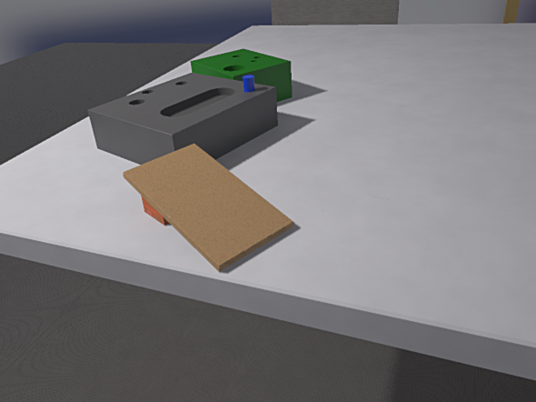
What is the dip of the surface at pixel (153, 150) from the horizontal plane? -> 90 degrees
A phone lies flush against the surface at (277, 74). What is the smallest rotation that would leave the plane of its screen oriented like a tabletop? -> 90 degrees
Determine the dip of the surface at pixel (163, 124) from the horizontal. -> 0 degrees
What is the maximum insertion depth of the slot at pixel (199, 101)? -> 1.0 centimetres
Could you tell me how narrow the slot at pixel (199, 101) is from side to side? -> 4.0 centimetres
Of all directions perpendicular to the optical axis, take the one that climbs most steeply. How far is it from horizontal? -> 59 degrees
